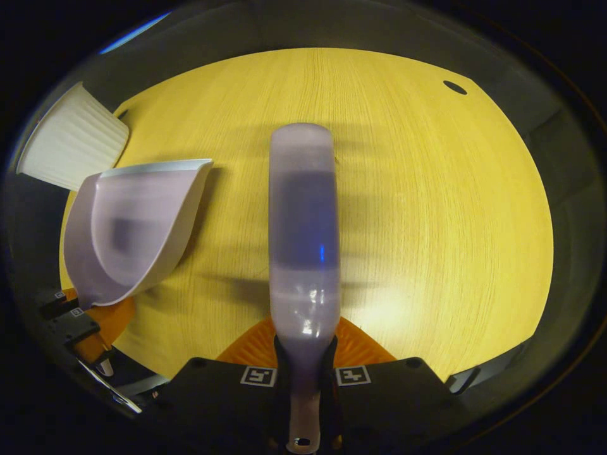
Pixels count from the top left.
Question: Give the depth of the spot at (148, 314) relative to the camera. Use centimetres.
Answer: 14.8 centimetres from the camera.

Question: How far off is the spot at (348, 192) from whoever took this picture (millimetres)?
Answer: Looks like 153 millimetres.

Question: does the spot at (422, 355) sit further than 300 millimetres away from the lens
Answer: no

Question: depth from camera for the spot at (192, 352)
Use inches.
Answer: 5.5 inches, roughly.

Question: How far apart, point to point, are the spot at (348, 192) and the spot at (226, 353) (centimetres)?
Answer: It's about 14.8 centimetres.

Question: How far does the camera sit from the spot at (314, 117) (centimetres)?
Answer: About 16.9 centimetres.

